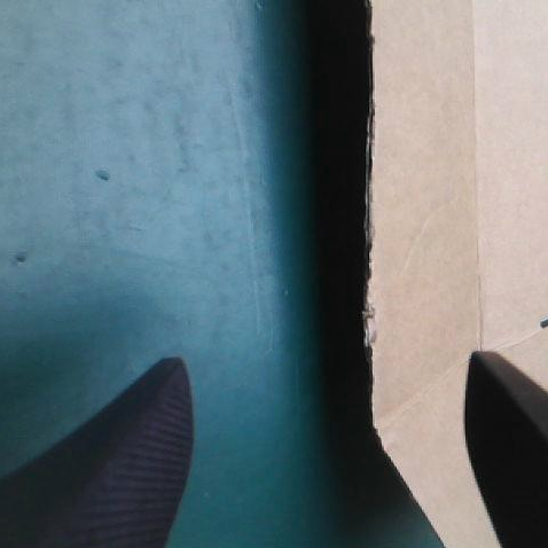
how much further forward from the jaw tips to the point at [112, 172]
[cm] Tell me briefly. Still 5 cm.
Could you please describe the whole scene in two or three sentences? A brown cardboard object with a rough cut edge and visible creases fills the right side of the view, next to a scuffed blue-green surface on the left. A dark shadow runs along the cardboard's edge. Two dark gripper fingers reach in from the bottom corners, the left one showing fine ridges.
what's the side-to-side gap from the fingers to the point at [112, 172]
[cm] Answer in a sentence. I'd say 6 cm left.
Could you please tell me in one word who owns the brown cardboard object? Unknown
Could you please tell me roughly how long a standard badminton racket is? About 67 centimetres
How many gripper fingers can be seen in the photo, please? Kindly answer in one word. Two
